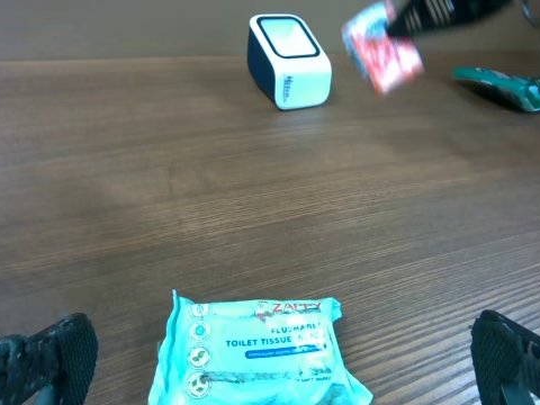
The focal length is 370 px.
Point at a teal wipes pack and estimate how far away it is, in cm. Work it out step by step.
Position in the image: (251, 350)
Edges: (160, 348), (338, 348)
Span in the image = 338 - 160 = 178 px
Real span ≈ 10.8 cm
Depth = focal length · real span / span in the image = 370 · 10.8 / 178 = 22.4 cm
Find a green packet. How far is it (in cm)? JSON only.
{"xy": [536, 93], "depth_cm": 62.3}
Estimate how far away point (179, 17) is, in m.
0.551
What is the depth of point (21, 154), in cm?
36.4
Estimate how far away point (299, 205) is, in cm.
36.4
